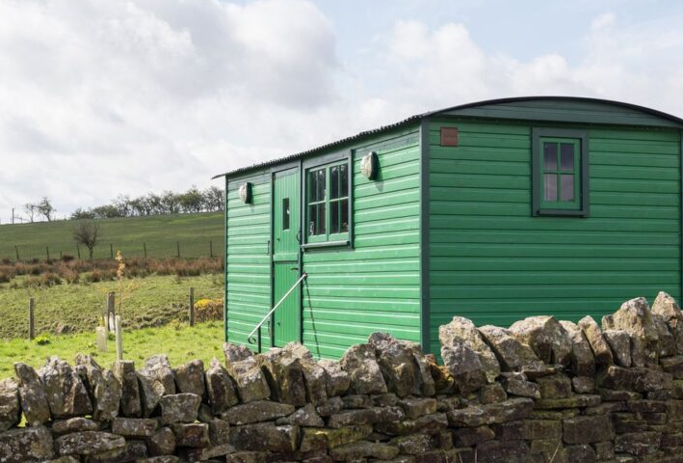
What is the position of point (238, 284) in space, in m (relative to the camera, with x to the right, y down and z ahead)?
(-1.95, 0.99, 15.29)

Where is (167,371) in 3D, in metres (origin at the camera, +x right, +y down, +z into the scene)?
(-1.02, 0.82, 4.75)

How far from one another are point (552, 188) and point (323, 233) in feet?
11.1

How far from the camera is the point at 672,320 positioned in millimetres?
6096

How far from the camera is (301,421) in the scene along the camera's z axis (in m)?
4.93

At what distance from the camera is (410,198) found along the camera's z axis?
9.80 metres

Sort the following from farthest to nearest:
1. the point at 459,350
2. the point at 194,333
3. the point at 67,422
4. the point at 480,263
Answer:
the point at 194,333 → the point at 480,263 → the point at 459,350 → the point at 67,422

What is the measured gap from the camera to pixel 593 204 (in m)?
10.6

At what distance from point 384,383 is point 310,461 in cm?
67

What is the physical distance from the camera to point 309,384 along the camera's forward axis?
4.98m

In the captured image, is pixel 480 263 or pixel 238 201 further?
pixel 238 201

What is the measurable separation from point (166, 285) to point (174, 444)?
2930 centimetres

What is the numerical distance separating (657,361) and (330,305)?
6.15 meters

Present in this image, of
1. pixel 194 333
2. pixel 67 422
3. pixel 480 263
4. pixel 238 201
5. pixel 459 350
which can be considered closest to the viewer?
pixel 67 422

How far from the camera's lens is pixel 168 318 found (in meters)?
25.3

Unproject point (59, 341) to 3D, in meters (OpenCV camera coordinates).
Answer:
(-6.82, 2.67, 19.58)

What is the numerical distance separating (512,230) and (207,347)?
26.9 feet

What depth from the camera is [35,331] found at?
77.0ft

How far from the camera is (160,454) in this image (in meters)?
4.67

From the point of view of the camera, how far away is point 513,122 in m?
10.1

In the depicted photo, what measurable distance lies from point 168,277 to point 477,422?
32.9 meters

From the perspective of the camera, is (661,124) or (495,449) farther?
(661,124)
